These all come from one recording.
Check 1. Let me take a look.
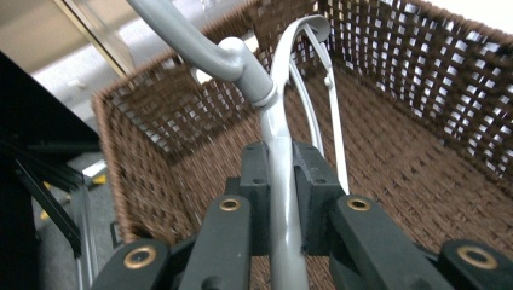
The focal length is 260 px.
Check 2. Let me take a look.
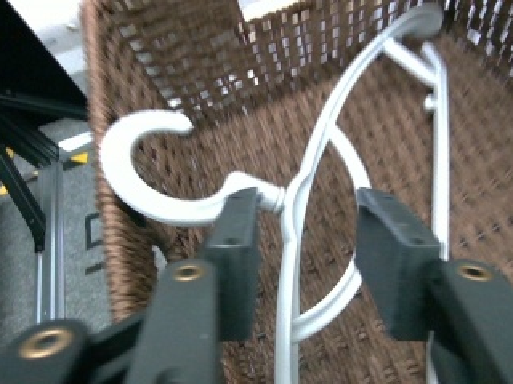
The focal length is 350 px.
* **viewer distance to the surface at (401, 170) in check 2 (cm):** 23.5
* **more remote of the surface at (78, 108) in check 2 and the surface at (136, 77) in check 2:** surface at (78, 108) in check 2
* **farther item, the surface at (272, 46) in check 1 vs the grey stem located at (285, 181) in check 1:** surface at (272, 46) in check 1
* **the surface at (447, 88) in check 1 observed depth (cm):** 21.3
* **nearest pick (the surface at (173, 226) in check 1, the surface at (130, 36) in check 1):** surface at (173, 226) in check 1
